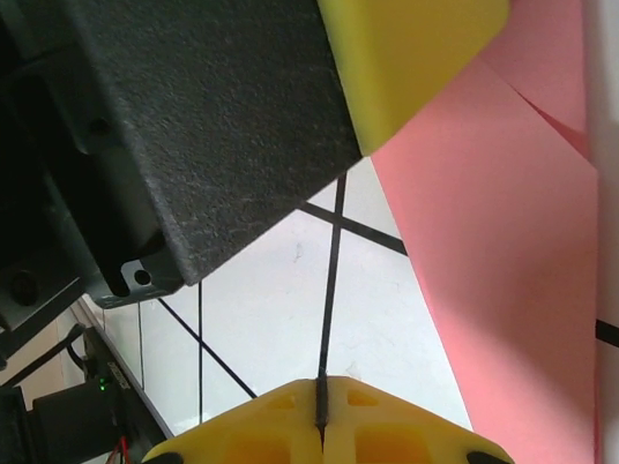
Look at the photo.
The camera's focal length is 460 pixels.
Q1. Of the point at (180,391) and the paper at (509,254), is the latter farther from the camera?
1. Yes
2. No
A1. 2.

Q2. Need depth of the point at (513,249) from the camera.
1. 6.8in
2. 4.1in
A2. 2.

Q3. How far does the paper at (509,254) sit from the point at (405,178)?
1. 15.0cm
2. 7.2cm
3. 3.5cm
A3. 3.

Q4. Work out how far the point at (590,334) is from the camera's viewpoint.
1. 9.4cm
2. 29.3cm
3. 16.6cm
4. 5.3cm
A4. 1.

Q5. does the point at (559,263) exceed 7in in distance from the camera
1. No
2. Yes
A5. 1.

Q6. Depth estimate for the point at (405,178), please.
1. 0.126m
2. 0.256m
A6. 1.

